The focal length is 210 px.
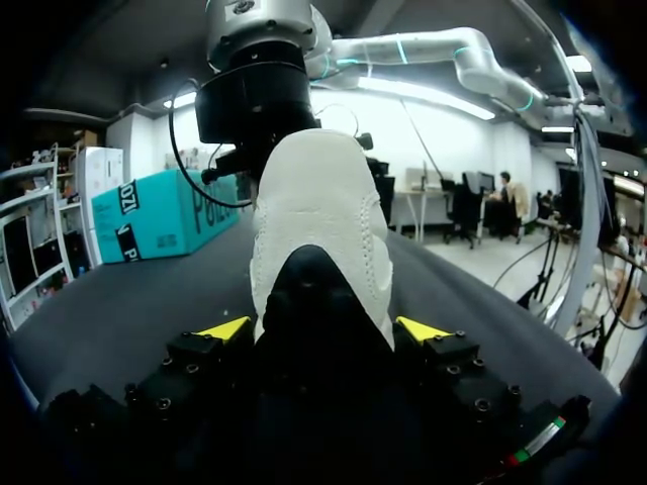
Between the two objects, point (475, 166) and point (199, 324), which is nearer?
point (199, 324)

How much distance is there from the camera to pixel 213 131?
0.391 ft

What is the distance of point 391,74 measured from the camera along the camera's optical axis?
2.205 metres

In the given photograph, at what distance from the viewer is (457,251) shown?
8.362ft

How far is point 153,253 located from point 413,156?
3.749 meters

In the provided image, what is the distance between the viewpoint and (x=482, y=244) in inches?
110.39

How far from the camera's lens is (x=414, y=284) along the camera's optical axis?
20.1 cm

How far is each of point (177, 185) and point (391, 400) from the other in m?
0.398

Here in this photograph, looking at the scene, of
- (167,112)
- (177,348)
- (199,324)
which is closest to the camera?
(177,348)

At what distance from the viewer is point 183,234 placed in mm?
320

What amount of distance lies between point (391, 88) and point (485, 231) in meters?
3.226

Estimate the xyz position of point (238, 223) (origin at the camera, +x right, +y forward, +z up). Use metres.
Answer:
(-0.269, 0.629, 0.076)

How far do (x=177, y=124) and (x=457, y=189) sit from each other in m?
4.517

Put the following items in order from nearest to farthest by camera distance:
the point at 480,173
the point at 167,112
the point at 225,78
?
the point at 225,78 < the point at 167,112 < the point at 480,173

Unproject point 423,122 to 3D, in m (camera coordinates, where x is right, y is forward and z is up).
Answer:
(1.749, 3.005, 2.211)

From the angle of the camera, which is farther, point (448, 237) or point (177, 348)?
point (448, 237)

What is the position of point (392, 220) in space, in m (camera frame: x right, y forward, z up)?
(1.179, 3.516, 0.466)

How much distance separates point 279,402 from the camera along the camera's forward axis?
0.080 meters

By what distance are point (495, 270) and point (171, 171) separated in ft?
9.246

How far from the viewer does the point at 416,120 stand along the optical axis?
298.6 cm

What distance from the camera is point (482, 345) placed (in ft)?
0.343

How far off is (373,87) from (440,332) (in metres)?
3.740

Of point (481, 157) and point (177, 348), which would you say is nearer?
point (177, 348)
